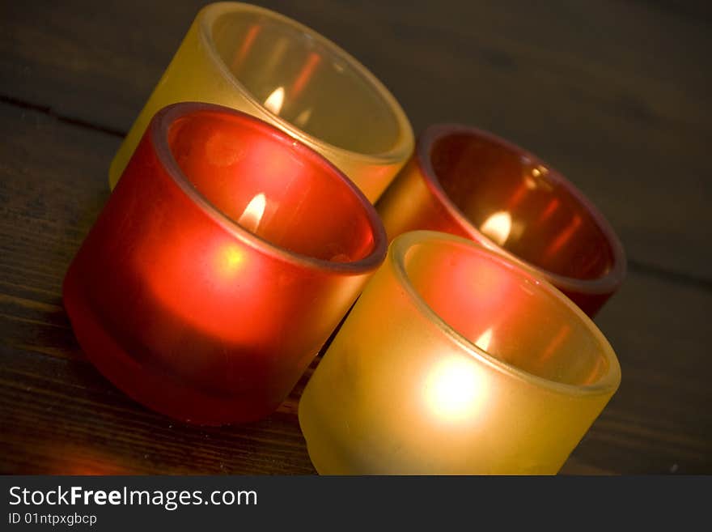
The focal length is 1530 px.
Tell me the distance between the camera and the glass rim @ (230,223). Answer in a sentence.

The glass rim @ (230,223) is at a depth of 370 mm.

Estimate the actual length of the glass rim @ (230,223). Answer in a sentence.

Physically, the glass rim @ (230,223) is about 68 mm in length.

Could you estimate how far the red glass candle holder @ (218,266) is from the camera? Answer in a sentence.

The red glass candle holder @ (218,266) sits 373 mm from the camera.

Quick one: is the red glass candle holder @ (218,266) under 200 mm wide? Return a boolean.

True

